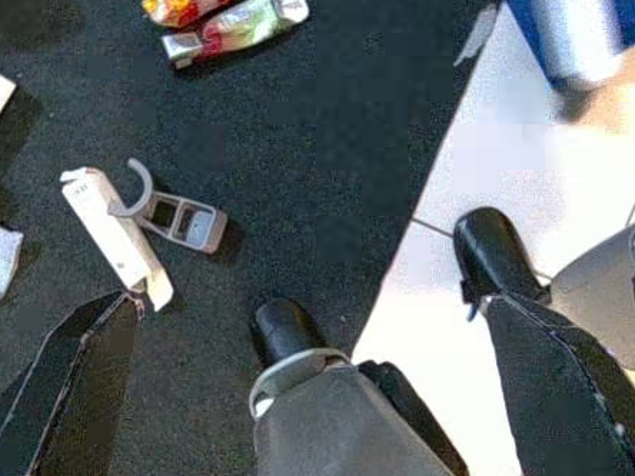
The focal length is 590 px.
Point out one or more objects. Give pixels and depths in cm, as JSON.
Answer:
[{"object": "white scraps", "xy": [120, 232], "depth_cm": 59.0}]

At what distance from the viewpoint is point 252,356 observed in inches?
25.06

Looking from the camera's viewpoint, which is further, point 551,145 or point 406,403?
point 551,145

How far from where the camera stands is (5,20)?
60.3 cm

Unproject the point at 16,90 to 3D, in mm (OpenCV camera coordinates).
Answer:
(-329, -161, 605)

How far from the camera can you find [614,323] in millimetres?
394

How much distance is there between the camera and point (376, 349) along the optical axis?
653mm

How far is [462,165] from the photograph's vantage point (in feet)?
2.164

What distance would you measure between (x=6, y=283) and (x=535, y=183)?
596 millimetres

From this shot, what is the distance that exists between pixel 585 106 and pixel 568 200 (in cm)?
10.8

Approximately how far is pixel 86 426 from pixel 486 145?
2.088 feet

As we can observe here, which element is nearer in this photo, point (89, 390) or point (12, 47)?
point (89, 390)

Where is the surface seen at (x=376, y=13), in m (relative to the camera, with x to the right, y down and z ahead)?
(0.063, -0.245, 0.638)

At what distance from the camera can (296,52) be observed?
2.068ft

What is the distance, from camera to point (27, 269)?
609 millimetres

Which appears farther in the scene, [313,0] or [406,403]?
[313,0]

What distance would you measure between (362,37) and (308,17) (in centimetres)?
6.3

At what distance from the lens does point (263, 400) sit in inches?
13.76
